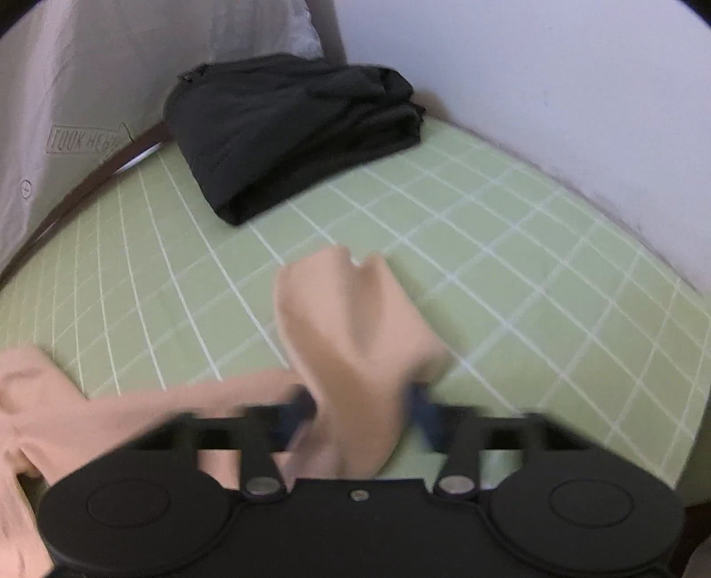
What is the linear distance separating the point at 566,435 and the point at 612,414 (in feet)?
0.420

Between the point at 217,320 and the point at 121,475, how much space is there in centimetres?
17.3

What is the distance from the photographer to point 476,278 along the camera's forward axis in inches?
8.28

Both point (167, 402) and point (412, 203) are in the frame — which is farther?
point (412, 203)

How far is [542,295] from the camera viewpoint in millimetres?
198

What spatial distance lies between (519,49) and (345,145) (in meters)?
0.198

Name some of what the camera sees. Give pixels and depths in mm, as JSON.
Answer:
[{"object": "white wall", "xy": [556, 81], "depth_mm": 204}, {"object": "folded black garment", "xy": [293, 129], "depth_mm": 250}]

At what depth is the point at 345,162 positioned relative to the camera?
0.289m

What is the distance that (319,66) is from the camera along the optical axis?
0.329 meters

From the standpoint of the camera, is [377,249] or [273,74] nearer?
[377,249]

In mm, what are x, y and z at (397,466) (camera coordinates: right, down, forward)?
(16, 74, 138)

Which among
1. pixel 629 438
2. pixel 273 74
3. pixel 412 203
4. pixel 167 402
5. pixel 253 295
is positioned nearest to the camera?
pixel 629 438

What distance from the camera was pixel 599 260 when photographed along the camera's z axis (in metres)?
0.210

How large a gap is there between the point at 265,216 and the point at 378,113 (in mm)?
149

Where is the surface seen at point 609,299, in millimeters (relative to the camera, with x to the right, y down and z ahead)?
(178, -5, 190)

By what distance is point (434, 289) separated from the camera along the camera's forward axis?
8.21 inches

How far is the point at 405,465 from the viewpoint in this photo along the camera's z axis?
0.139 m

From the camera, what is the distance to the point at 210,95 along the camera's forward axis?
0.286 m
